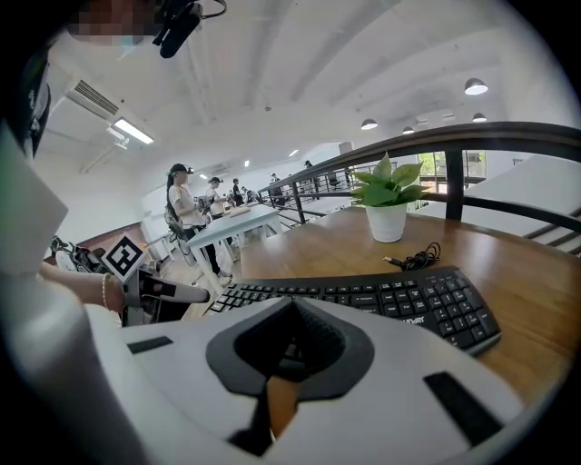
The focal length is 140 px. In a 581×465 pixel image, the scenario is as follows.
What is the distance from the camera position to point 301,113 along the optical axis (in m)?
3.780

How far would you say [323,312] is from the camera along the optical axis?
3.05 inches

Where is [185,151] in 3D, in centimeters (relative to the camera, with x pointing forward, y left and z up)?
(312.9, 321.3, 239.3)

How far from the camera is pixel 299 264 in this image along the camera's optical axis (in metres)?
0.342

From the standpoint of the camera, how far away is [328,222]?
1.893 feet

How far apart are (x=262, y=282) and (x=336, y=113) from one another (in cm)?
606.7

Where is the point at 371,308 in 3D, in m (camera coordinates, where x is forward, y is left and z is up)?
(0.156, -0.105, -0.103)

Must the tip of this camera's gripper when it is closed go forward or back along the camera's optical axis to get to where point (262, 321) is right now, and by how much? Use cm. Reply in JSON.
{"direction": "back", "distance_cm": 3.7}

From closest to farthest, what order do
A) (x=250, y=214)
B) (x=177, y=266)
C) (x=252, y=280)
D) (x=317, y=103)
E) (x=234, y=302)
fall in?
(x=234, y=302), (x=252, y=280), (x=250, y=214), (x=177, y=266), (x=317, y=103)

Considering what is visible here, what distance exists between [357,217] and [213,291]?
1.941 metres

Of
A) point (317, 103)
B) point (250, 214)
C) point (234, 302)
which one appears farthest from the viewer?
point (317, 103)

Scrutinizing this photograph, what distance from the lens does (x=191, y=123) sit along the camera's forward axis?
2.790 m

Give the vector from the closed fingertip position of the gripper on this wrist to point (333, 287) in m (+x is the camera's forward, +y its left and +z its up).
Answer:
(0.107, -0.073, -0.040)

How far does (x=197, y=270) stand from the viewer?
2.389 m

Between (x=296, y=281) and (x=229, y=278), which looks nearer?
(x=296, y=281)

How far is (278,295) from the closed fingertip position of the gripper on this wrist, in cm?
14.2

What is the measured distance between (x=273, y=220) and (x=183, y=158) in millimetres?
4301

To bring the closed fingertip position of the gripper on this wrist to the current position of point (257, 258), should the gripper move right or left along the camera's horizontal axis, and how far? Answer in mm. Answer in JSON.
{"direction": "left", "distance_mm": 111}

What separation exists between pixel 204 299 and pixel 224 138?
478.1 centimetres

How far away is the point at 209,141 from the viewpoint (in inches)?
129.86

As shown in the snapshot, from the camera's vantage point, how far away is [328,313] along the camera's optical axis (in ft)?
0.251

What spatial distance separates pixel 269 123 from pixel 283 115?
553 mm

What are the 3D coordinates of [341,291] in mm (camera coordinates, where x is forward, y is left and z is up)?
(201, -76, -94)

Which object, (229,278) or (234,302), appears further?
(229,278)

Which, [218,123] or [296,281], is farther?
[218,123]

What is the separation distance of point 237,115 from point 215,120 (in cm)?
65.4

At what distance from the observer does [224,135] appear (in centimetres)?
340.0
